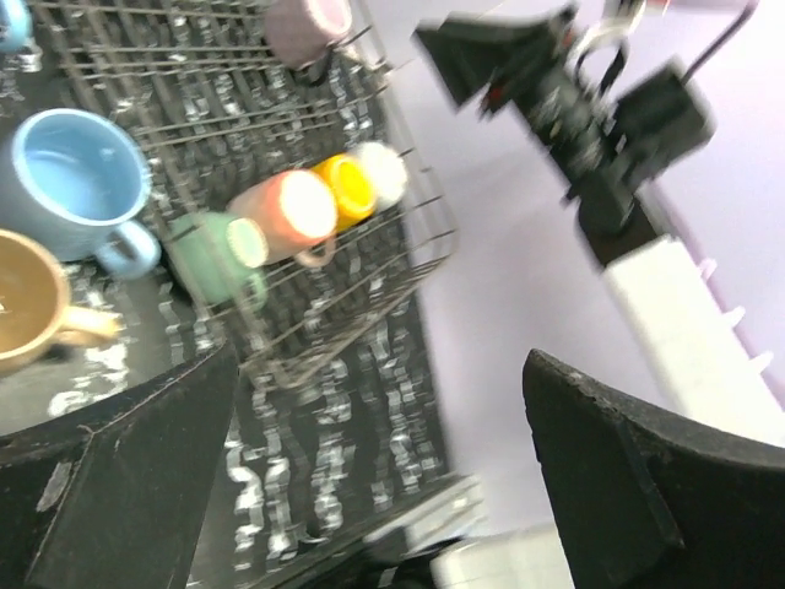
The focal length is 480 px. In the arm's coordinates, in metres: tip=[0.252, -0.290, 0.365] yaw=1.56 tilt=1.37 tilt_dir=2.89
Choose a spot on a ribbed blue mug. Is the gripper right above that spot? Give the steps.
Ribbed blue mug: at (75, 174)
Spot straight below the gripper: (27, 434)
Error right in the picture ≈ -0.023 m, ignoring height (the point only appears right of the landing spot because of the viewpoint)
Error up in the picture ≈ 0.212 m
Picture right, in the arm's axes = (cos(yaw), sin(yaw)) = (cos(1.56), sin(1.56)) = (0.011, 1.000)
Picture up, in the arm's axes = (-sin(yaw), cos(yaw)) = (-1.000, 0.011)
Move = error right × picture right + error up × picture up = -0.023 × (0.011, 1.000) + 0.212 × (-1.000, 0.011) = (-0.212, -0.021) m
Goal = tip + move = (0.252, -0.290) + (-0.212, -0.021) = (0.040, -0.311) m
Distance to move = √((-0.212)² + (-0.021)²) = 0.213 m
Lined up (within 0.02 m)? 0.213 ≥ 0.02, so no
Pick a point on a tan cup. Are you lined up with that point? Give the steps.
Tan cup: at (39, 318)
Spot straight below the gripper: (27, 434)
Error right in the picture ≈ -0.028 m, ignoring height (the point only appears right of the landing spot because of the viewpoint)
Error up in the picture ≈ 0.070 m
Picture right, in the arm's axes = (cos(yaw), sin(yaw)) = (cos(1.56), sin(1.56)) = (0.011, 1.000)
Picture up, in the arm's axes = (-sin(yaw), cos(yaw)) = (-1.000, 0.011)
Move = error right × picture right + error up × picture up = -0.028 × (0.011, 1.000) + 0.070 × (-1.000, 0.011) = (-0.070, -0.027) m
Goal = tip + move = (0.252, -0.290) + (-0.070, -0.027) = (0.182, -0.317) m
Distance to move = √((-0.070)² + (-0.027)²) = 0.075 m
Lined up (within 0.02 m)? 0.075 ≥ 0.02, so no
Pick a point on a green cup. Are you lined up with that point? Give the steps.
Green cup: at (216, 248)
Spot straight below the gripper: (27, 434)
Error right in the picture ≈ 0.091 m
Error up in the picture ≈ 0.171 m
Picture right, in the arm's axes = (cos(yaw), sin(yaw)) = (cos(1.56), sin(1.56)) = (0.011, 1.000)
Picture up, in the arm's axes = (-sin(yaw), cos(yaw)) = (-1.000, 0.011)
Move = error right × picture right + error up × picture up = 0.091 × (0.011, 1.000) + 0.171 × (-1.000, 0.011) = (-0.170, 0.093) m
Goal = tip + move = (0.252, -0.290) + (-0.170, 0.093) = (0.082, -0.197) m
Distance to move = √((-0.170)² + 0.093²) = 0.194 m
Lined up (within 0.02 m)? 0.194 ≥ 0.02, so no
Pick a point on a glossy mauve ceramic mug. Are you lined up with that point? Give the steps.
Glossy mauve ceramic mug: at (292, 205)
Spot straight below the gripper: (27, 434)
Error right in the picture ≈ 0.148 m
Error up in the picture ≈ 0.232 m
Picture right, in the arm's axes = (cos(yaw), sin(yaw)) = (cos(1.56), sin(1.56)) = (0.011, 1.000)
Picture up, in the arm's axes = (-sin(yaw), cos(yaw)) = (-1.000, 0.011)
Move = error right × picture right + error up × picture up = 0.148 × (0.011, 1.000) + 0.232 × (-1.000, 0.011) = (-0.230, 0.151) m
Goal = tip + move = (0.252, -0.290) + (-0.230, 0.151) = (0.022, -0.139) m
Distance to move = √((-0.230)² + 0.151²) = 0.275 m
Lined up (within 0.02 m)? 0.275 ≥ 0.02, so no
